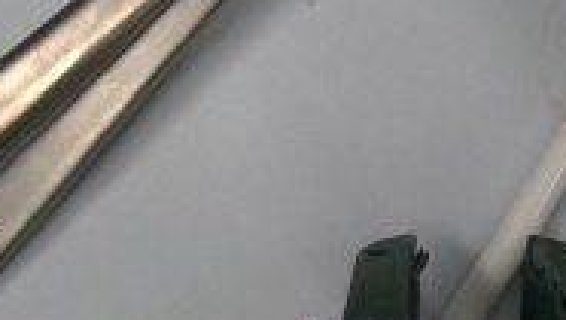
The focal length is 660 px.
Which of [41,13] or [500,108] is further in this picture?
[41,13]

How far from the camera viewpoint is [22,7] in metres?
0.140

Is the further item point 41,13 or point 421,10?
point 41,13

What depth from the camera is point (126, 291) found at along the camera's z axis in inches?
4.90

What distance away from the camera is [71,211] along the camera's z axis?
13.1 centimetres

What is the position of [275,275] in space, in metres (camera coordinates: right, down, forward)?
(-0.001, 0.020, 0.116)

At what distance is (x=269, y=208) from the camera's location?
11.8cm

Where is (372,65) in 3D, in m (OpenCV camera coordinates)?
(0.016, -0.016, 0.117)

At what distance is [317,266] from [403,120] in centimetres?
2.9

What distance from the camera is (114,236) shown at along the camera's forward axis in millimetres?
127

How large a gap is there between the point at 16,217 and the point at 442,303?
0.078m

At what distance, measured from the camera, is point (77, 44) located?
13.0cm

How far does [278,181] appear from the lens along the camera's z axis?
0.389 feet

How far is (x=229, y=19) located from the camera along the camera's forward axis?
0.126 m

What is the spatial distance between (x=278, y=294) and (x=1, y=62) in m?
0.066

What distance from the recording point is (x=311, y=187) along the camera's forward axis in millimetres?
117

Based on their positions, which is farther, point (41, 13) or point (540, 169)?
point (41, 13)

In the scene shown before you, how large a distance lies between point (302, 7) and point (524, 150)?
47 millimetres

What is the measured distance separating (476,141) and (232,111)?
0.044 meters

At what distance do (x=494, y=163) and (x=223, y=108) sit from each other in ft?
0.161

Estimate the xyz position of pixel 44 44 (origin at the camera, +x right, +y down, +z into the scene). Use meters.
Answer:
(-0.042, -0.020, 0.132)
